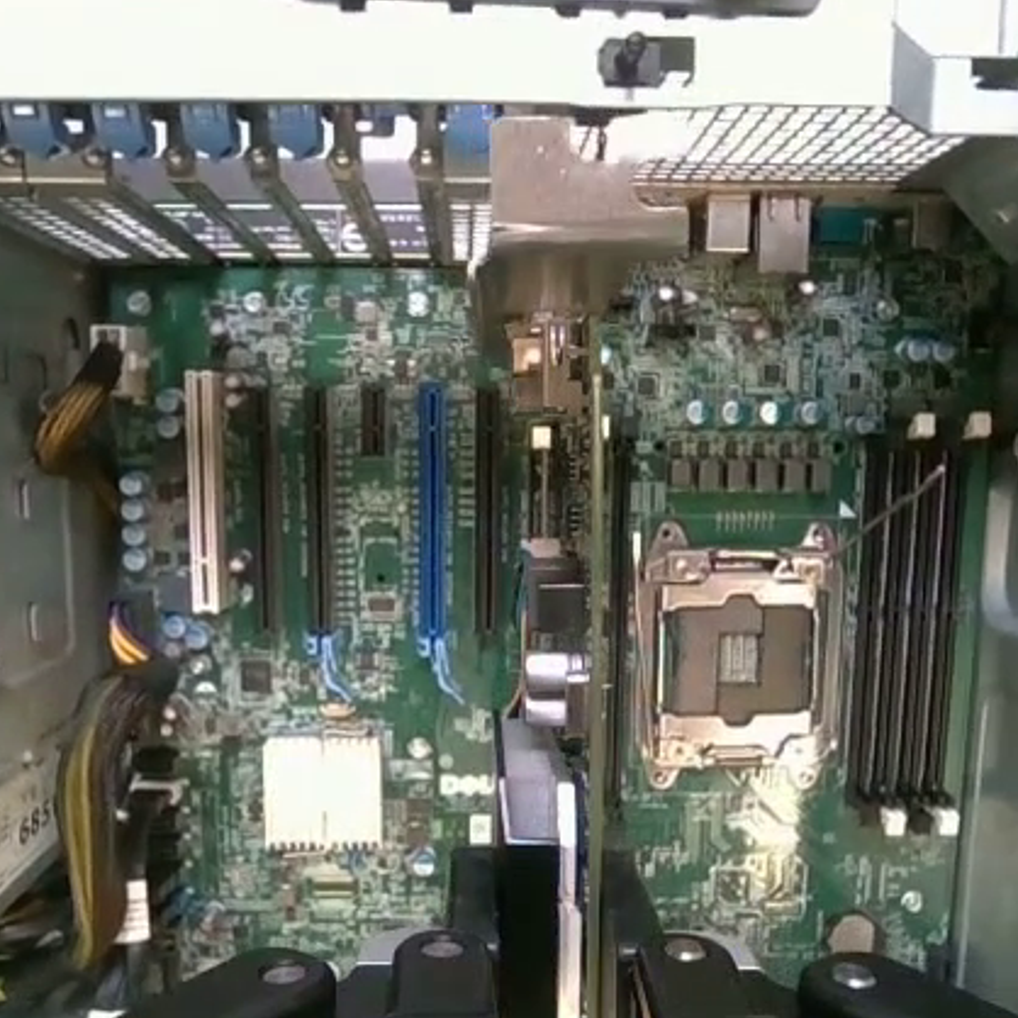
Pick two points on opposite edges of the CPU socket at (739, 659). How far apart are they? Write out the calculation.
Actual span ≈ 8.2 cm
Opposite edges: (739, 551), (739, 765)
Span in pixels = 765 - 551 = 214 px
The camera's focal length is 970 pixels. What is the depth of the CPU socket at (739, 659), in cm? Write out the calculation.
Distance = focal length · actual span / span in pixels = 970 · 8.2 / 214 = 37.2 cm
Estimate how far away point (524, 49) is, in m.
0.190
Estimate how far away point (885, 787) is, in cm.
36.9
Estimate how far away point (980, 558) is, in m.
0.361
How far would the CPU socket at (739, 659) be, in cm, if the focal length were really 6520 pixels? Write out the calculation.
Distance = focal length · actual span / span in pixels = 6520 · 8.2 / 214 = 249.8 cm
